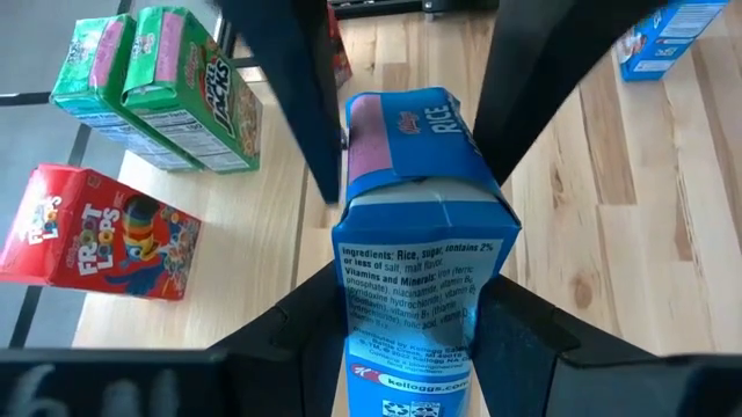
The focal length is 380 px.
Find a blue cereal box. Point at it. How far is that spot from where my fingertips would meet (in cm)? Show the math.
Where the fingertips would meet: at (408, 277), depth ≈ 11.0 cm
Blue cereal box: at (426, 231), depth ≈ 7.5 cm
Ahead = object depth − fingertip depth = 7.5 − 11.0 = -3.5 cm
Right of the fingertips ≈ 0.0 cm
Down from the fingertips ≈ -1.5 cm
Distance = √(ahead² + right² + down²) = √((-3.5)² + 0.0² + (-1.5)²) = 3.8 cm
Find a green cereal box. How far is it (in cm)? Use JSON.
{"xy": [189, 96], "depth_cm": 25.1}
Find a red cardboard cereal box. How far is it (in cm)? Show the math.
Pixel: (99, 239)
Opposite edges: (93, 289), (109, 178)
Apparent size = √((109 − 93)² + (289 − 178)²) = 112 px
True size ≈ 7.2 cm
Depth = focal length × true size ÷ apparent size = 380 × 7.2 ÷ 112 = 24.4 cm
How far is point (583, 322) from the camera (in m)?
0.068
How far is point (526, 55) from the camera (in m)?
0.088
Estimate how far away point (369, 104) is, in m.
0.113
